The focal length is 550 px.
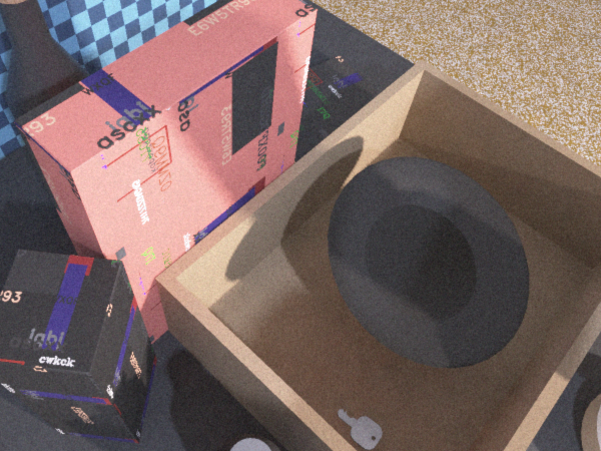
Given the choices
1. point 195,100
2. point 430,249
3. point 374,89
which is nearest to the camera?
point 195,100

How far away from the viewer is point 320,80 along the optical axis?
757mm

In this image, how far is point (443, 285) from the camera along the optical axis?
1.725ft

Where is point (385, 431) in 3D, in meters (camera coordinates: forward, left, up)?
(0.529, -0.080, -0.195)

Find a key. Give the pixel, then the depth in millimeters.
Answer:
[362, 430], 523 millimeters

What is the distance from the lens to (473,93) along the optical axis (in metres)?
0.621

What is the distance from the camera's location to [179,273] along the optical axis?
0.465 m

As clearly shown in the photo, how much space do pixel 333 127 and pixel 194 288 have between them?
0.309 metres

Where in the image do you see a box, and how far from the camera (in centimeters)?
(72, 345), 33.3 centimeters

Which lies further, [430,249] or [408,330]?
[430,249]

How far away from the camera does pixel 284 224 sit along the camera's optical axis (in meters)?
0.597

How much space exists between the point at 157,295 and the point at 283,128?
0.187m

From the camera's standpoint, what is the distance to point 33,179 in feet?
2.105

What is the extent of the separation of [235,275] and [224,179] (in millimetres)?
153

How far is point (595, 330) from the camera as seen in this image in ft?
1.570

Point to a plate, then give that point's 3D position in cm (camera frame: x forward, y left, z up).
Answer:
(428,262), at (53.0, -12.1, -3.5)

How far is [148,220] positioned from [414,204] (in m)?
0.272

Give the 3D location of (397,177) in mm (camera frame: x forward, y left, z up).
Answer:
(542, -94, 47)

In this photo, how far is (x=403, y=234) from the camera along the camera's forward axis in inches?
21.00

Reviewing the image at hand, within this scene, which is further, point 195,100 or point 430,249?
point 430,249
